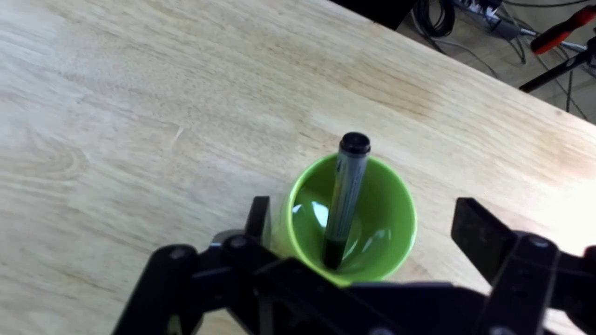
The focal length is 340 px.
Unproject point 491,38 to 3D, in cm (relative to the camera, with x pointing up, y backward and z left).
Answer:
(48.3, -126.5, -71.0)

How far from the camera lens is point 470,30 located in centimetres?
125.4

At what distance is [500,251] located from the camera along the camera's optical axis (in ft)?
0.409

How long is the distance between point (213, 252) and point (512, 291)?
89mm

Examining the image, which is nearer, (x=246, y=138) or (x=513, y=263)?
(x=513, y=263)

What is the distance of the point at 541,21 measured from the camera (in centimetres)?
133.8

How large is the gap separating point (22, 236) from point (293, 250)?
215 mm

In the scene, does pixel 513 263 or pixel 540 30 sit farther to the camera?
pixel 540 30

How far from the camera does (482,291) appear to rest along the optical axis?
1.058 ft

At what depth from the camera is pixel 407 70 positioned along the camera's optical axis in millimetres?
359

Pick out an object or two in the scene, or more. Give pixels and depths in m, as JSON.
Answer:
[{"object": "marker", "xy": [347, 195], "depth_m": 0.211}]

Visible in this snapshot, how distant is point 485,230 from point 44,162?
0.312 meters

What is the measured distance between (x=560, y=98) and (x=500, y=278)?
1536 mm

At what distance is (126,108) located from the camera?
0.295 meters

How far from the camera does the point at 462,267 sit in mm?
324

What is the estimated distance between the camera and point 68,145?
11.01 inches

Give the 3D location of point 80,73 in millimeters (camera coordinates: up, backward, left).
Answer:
(83, -294, 188)

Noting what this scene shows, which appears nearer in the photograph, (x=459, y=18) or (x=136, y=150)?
(x=136, y=150)
